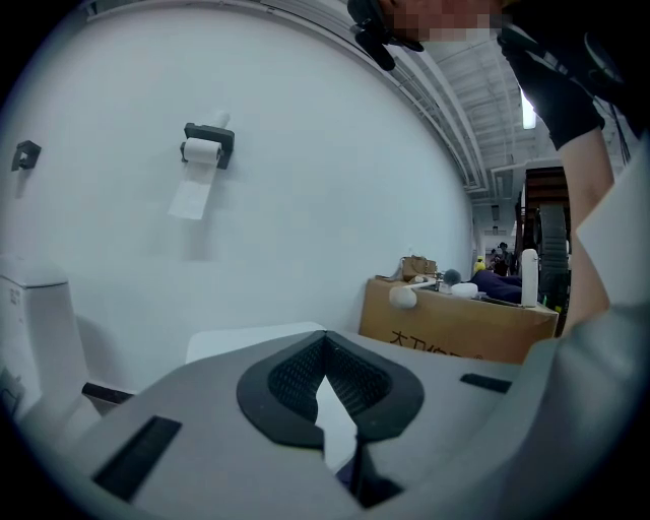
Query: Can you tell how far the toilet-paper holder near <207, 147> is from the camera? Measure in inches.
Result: ~12.4 in
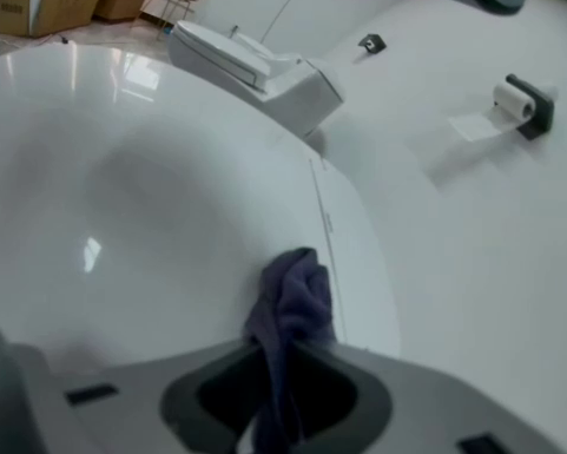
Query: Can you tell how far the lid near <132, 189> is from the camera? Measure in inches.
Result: ~3.7 in
